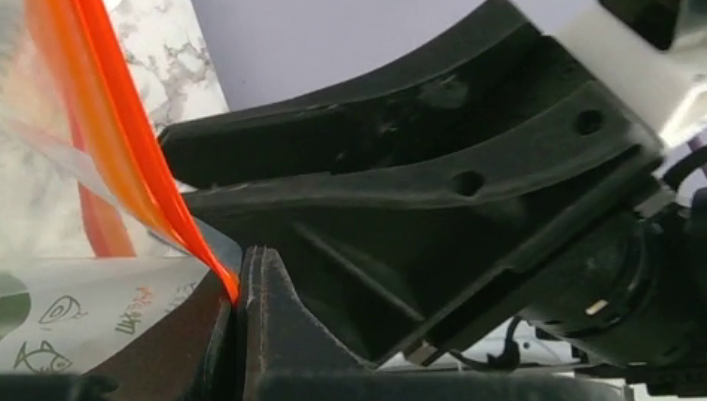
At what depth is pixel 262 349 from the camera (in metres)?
0.086

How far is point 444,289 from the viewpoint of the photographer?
0.181m

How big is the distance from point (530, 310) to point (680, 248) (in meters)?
0.057

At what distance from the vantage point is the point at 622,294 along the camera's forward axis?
0.223 m

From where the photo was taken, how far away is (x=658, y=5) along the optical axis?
0.178m

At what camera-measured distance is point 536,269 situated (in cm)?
18.3

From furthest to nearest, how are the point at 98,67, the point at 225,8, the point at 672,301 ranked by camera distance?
the point at 225,8, the point at 672,301, the point at 98,67

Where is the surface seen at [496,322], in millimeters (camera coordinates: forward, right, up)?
(195, 41, -35)

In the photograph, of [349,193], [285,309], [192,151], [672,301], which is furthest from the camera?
[672,301]

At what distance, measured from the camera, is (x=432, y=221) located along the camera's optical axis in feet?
0.567

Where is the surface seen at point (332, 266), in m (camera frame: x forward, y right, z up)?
(0.175, -0.006, -0.018)

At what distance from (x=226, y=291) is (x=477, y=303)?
9.8 centimetres

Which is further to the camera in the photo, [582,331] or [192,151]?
[582,331]

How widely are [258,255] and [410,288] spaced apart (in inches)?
2.38

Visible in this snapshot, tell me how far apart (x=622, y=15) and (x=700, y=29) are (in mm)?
21

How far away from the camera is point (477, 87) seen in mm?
204

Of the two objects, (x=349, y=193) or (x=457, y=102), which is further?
(x=457, y=102)

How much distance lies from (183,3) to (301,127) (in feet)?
1.793

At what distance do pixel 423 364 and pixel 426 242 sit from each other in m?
0.049

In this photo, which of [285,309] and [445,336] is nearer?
[285,309]

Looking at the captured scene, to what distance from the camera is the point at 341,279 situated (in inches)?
7.02

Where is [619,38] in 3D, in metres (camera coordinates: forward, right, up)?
(0.192, 0.075, 0.046)

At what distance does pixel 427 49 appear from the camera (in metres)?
0.209
